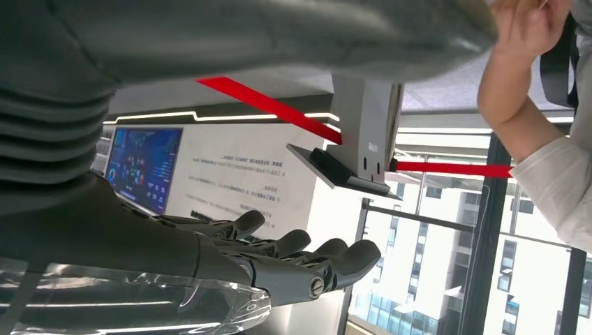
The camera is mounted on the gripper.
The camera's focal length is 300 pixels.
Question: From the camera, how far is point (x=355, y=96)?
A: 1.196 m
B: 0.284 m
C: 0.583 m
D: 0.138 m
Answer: A: 1.196 m

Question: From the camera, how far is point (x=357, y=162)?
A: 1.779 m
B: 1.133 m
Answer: B: 1.133 m

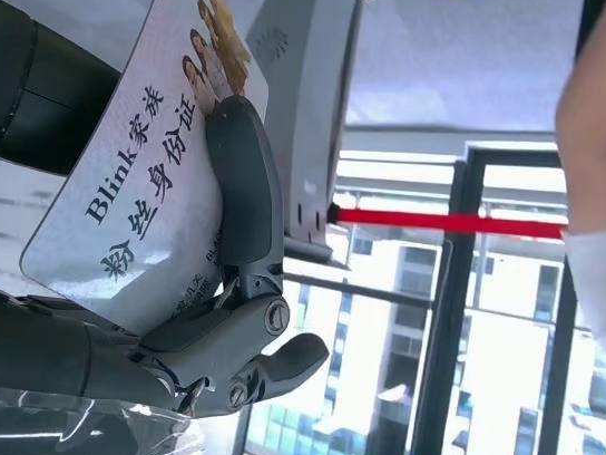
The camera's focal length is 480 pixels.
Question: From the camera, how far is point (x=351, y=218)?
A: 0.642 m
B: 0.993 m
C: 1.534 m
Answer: C: 1.534 m

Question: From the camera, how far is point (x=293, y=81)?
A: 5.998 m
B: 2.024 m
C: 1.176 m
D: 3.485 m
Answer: C: 1.176 m

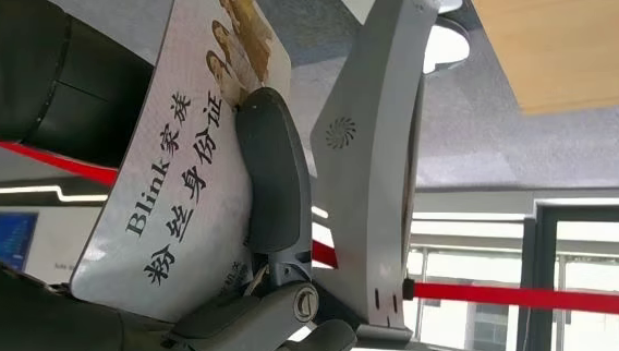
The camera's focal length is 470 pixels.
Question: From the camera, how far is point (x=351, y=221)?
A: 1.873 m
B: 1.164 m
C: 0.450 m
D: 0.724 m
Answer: B: 1.164 m

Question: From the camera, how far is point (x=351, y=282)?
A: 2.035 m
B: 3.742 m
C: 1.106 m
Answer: C: 1.106 m

